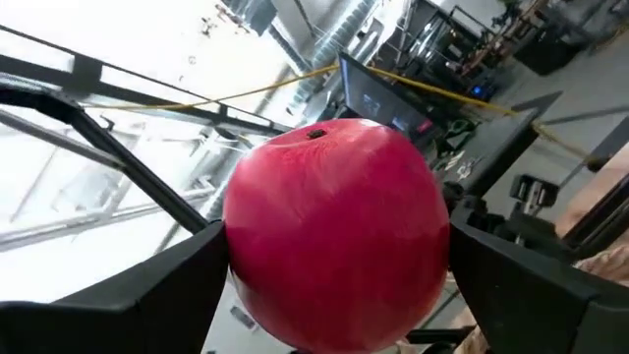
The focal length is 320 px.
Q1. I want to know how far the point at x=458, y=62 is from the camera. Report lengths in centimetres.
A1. 470.5 centimetres

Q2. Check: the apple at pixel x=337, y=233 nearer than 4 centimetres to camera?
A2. no

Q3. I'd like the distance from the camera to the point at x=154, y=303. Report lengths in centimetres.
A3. 6.3 centimetres

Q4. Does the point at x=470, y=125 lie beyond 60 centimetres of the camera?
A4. yes

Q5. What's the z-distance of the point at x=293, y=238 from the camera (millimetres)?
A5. 84 millimetres

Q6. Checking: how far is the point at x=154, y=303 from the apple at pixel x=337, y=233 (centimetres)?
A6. 4.4 centimetres

